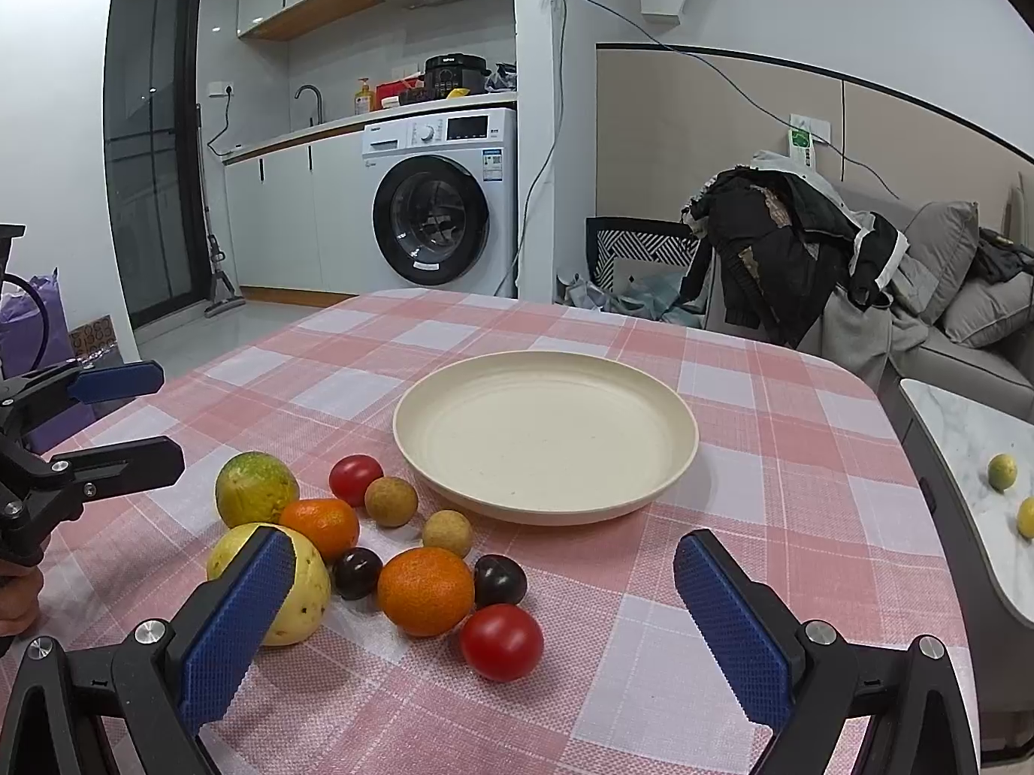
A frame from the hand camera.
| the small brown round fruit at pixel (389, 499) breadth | 1.1 inches. |
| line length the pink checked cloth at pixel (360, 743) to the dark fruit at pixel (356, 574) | 3.1 inches. |
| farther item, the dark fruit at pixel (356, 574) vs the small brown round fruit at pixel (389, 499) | The small brown round fruit. |
